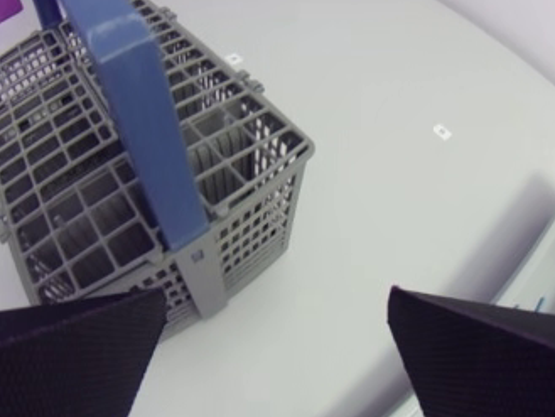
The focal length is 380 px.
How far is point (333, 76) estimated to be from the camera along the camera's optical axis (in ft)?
1.28

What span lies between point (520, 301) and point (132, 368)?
29.7 centimetres

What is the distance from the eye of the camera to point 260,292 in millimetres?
267

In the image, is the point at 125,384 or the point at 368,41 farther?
the point at 368,41

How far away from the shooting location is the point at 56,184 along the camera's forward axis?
162 mm

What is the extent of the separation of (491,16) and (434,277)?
44.9 centimetres

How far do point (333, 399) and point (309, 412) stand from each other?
0.02 m

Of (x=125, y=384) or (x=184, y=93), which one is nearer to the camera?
(x=125, y=384)

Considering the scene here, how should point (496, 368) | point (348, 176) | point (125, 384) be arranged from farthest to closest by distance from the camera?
point (348, 176) > point (125, 384) > point (496, 368)

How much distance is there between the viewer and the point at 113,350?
82 mm

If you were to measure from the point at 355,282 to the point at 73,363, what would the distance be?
231mm

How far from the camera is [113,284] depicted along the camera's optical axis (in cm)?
14.0

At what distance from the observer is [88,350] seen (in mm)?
71

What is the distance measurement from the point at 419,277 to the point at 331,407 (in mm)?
118

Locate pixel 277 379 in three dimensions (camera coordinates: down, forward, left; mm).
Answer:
(112, 235, 0)

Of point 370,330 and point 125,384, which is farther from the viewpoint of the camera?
point 370,330

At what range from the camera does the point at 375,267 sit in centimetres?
28.0

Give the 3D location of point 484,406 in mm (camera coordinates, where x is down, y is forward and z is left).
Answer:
(42, 64, -43)

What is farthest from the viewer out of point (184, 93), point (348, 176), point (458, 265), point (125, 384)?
point (348, 176)

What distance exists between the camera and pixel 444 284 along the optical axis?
274 mm

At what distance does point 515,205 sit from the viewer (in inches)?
12.48

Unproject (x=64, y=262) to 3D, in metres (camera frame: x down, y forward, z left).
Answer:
(0.023, 0.140, 0.087)

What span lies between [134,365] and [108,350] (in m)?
0.02
